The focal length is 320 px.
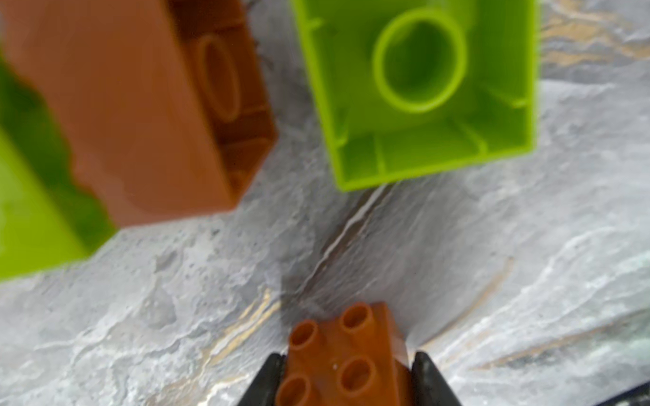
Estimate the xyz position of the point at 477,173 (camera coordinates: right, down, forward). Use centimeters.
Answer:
(3.8, -0.7, 7.5)

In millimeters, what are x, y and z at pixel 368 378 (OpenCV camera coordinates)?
(11, 40, 79)

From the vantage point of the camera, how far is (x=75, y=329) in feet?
0.369

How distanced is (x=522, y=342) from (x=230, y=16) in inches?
4.57

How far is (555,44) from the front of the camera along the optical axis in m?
0.061

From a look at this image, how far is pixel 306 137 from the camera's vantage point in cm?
7.6

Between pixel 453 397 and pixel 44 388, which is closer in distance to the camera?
pixel 453 397

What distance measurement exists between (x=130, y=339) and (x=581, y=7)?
148mm

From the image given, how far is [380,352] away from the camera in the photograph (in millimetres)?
84

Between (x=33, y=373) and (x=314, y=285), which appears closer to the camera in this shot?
(x=314, y=285)

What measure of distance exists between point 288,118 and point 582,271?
8.9cm

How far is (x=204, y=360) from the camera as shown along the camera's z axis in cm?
11.4

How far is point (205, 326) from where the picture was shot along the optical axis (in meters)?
0.107

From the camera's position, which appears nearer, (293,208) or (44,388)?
(293,208)

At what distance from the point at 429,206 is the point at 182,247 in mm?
68

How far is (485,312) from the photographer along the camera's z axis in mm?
95

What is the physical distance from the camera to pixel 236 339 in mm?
108
